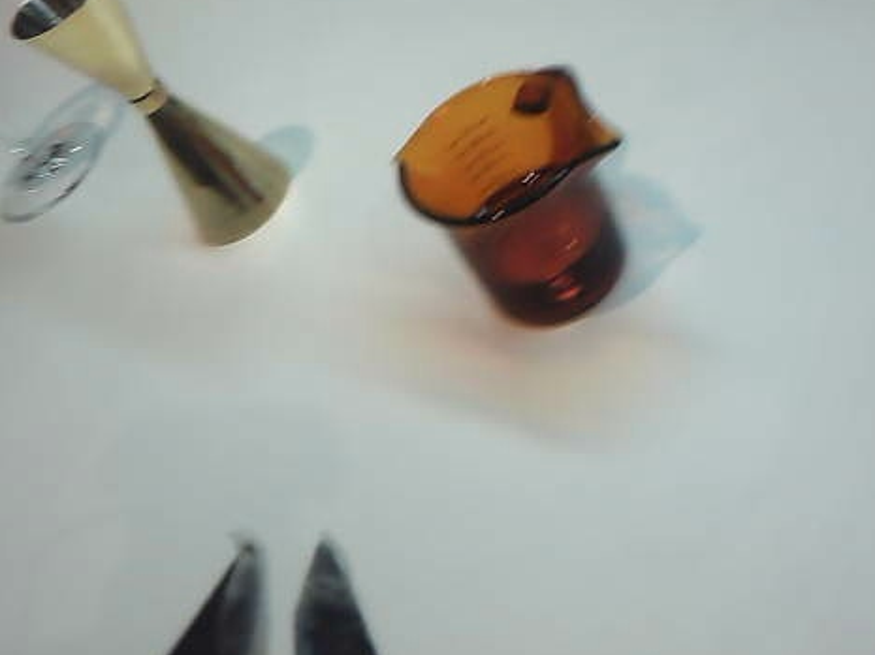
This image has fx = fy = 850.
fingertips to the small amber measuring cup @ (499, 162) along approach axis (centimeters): 20
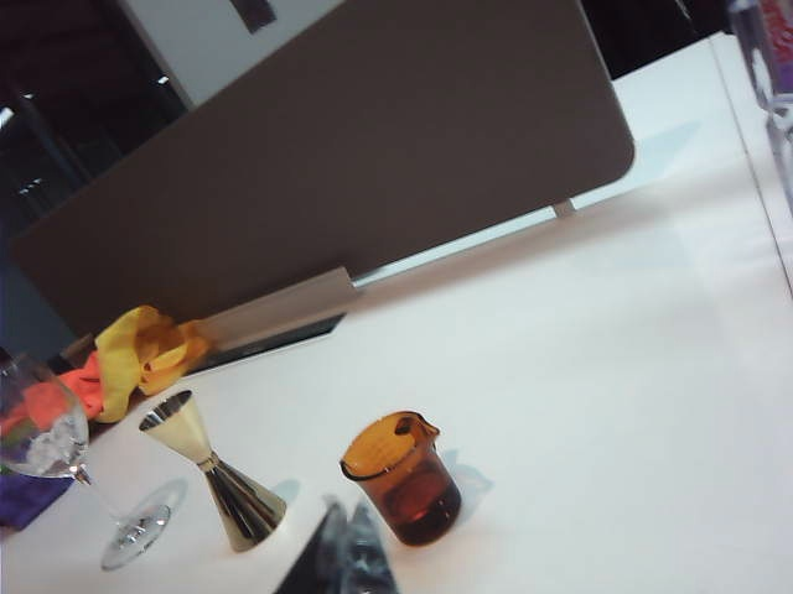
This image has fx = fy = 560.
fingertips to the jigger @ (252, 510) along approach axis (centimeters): 22
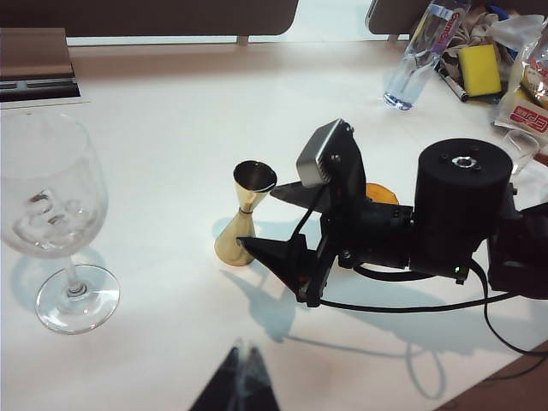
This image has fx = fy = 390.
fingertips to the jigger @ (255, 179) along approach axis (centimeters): 28
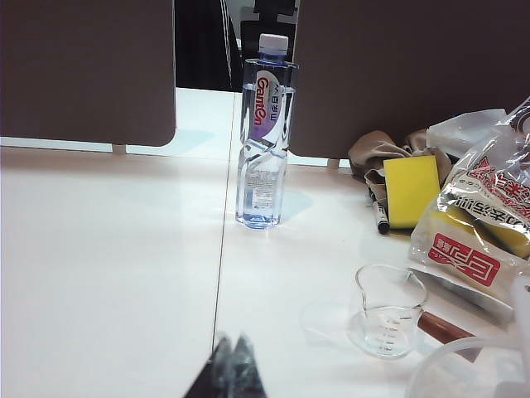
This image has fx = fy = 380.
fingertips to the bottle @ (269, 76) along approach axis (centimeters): 36
